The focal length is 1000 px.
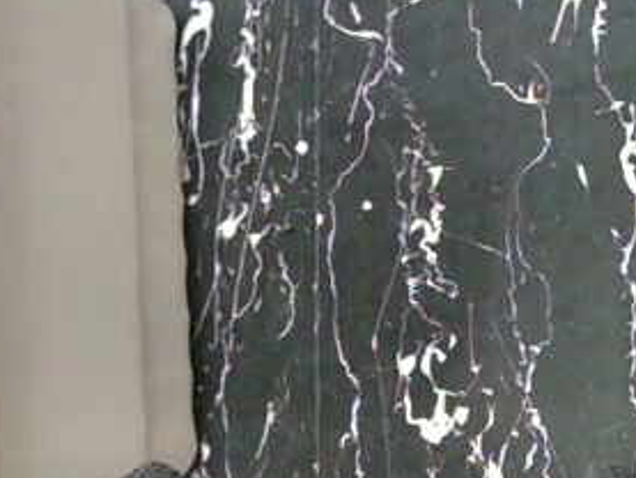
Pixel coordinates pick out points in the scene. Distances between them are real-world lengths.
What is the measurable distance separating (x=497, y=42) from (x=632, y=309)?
127 mm

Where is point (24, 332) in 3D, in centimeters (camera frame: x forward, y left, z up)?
(40.1, 11.3, -3.7)

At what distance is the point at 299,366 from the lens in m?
0.458

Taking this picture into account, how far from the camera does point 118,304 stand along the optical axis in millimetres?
452

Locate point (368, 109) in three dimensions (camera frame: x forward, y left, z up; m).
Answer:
(0.455, -0.024, 0.056)

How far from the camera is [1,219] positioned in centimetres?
40.2

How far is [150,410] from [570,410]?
192mm

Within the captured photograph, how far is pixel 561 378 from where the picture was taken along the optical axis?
0.376m

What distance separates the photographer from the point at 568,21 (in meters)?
0.398

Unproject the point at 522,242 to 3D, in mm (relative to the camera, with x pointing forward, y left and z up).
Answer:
(396, -82, -2)

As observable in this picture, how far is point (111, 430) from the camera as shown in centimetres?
43.2

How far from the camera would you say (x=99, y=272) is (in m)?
0.447

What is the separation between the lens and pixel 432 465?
15.98 inches

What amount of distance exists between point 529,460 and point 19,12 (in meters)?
0.276

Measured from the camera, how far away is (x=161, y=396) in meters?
0.466
